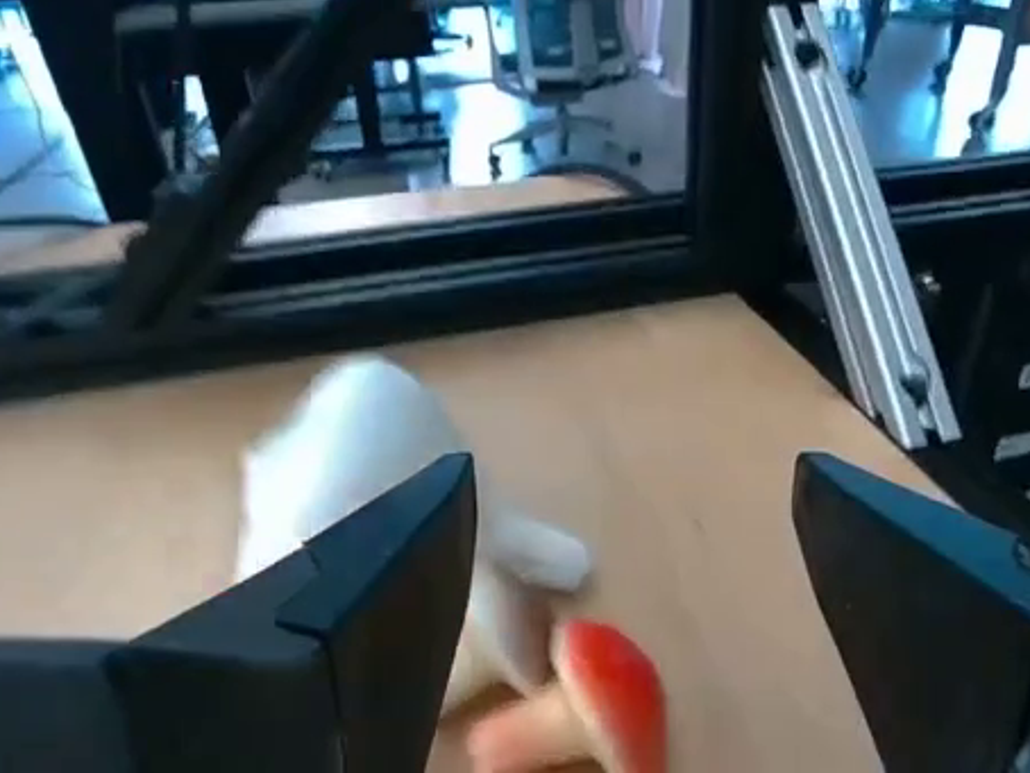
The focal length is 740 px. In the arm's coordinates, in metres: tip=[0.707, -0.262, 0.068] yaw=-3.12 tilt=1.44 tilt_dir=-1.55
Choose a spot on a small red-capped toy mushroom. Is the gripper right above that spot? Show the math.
Small red-capped toy mushroom: pixel (593, 717)
Spot straight below the gripper: (639, 690)
Gap right in the picture ≈ -0.008 m
Gap up in the picture ≈ -0.005 m
Picture right, in the arm's axes = (cos(yaw), sin(yaw)) = (cos(-3.12), sin(-3.12)) = (-1.000, -0.022)
Picture up, in the arm's axes = (-sin(yaw), cos(yaw)) = (0.022, -1.000)
Move = gap right * picture right + gap up * picture up = -0.008 * (-1.000, -0.022) + (-0.005) * (0.022, -1.000) = (0.008, 0.005) m
Target = tip + move = (0.707, -0.262) + (0.008, 0.005) = (0.715, -0.257) m
Length of the move = sqrt(0.008^2 + 0.005^2) = 0.009 m
Lined up (within 0.02 m)? 0.009 < 0.02, so yes
